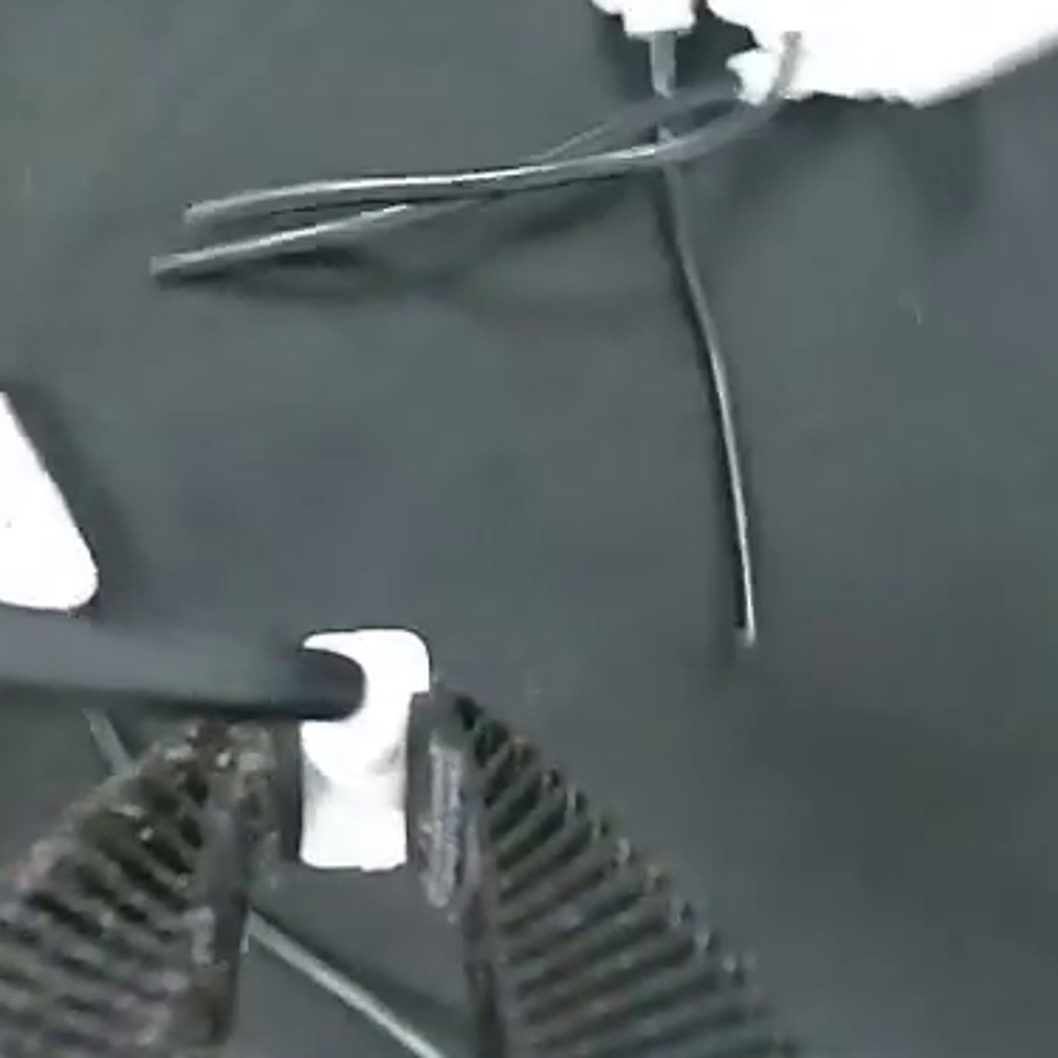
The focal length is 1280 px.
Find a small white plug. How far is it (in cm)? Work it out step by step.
Location: (359, 794)
Endpoints: (355, 870), (371, 631)
Apparent size = √((371 - 355)² + (870 - 631)²) = 240 px
True size ≈ 2.5 cm
Distance = focal length · true size / apparent size = 1280 · 2.5 / 240 = 13.3 cm
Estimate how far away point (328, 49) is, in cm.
26.0
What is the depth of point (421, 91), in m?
0.263
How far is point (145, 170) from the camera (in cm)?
25.5
